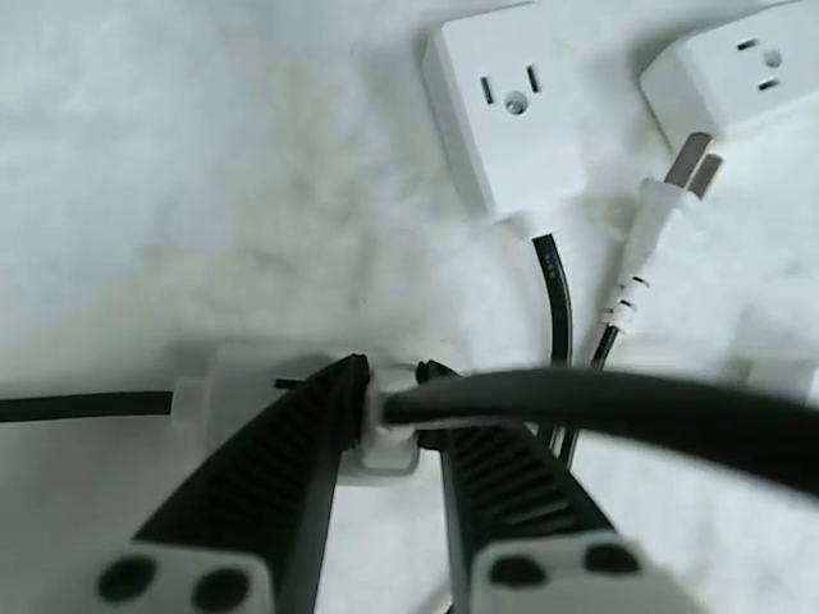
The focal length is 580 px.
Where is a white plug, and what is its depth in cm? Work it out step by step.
Pixel: (732, 77)
Edges: (720, 25), (756, 127)
Span in the image = sqrt((756 - 720)^2 + (127 - 25)^2) = 108 px
Real span: about 2.8 cm
Depth = focal length * real span / span in the image = 580 * 2.8 / 108 = 15.0 cm
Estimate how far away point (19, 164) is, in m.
0.14
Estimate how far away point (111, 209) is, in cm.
14.0
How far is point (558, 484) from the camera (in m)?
0.10
